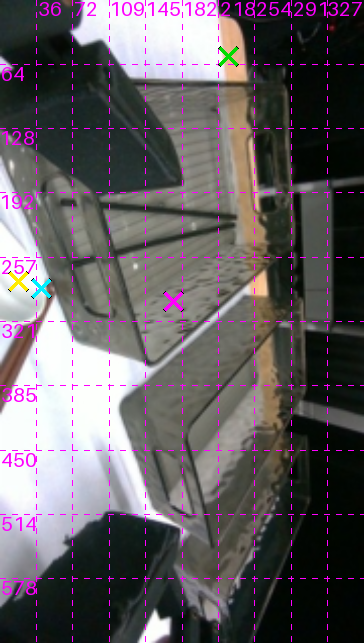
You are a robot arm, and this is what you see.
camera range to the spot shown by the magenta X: 0.291 m
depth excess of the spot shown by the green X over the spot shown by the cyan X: 0.191 m
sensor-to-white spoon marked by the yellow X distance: 0.196 m
